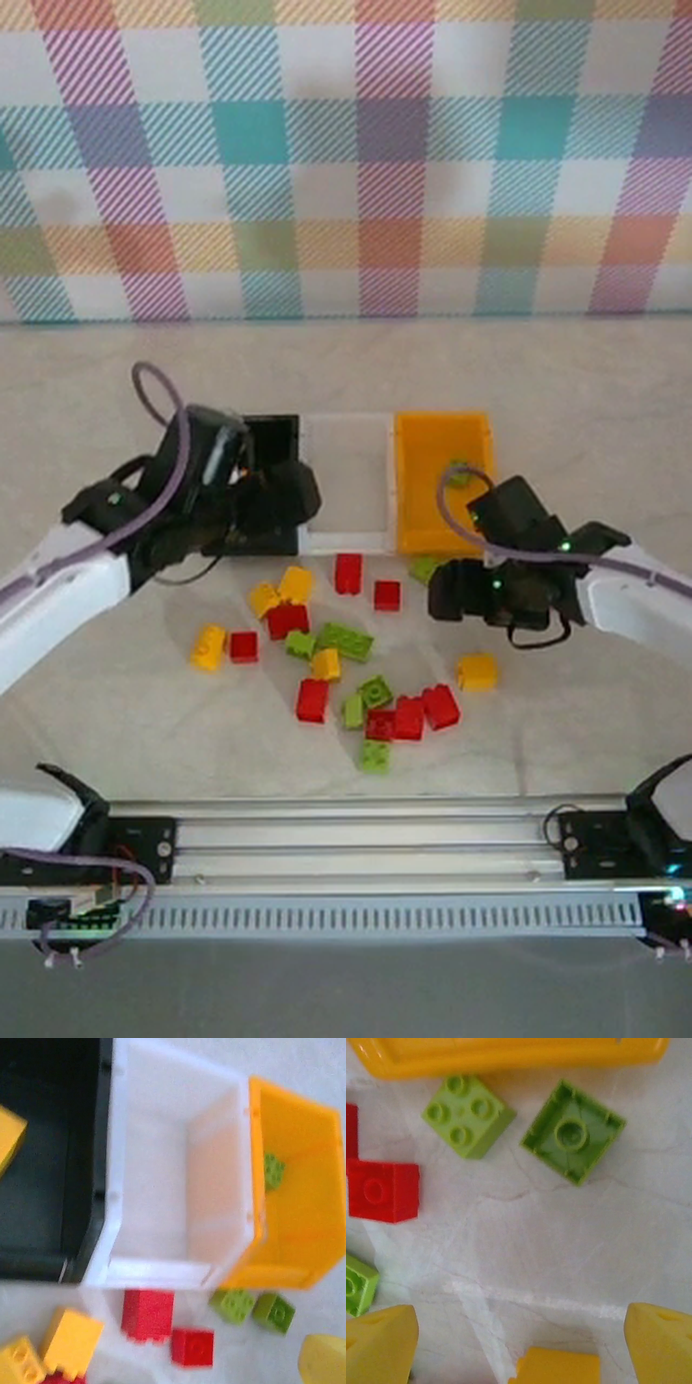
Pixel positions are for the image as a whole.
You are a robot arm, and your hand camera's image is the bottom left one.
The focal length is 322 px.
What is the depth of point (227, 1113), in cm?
27.3
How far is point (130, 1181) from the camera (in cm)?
29.4
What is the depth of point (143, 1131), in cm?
30.8
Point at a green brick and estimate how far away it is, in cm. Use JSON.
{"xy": [273, 1169], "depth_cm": 34.4}
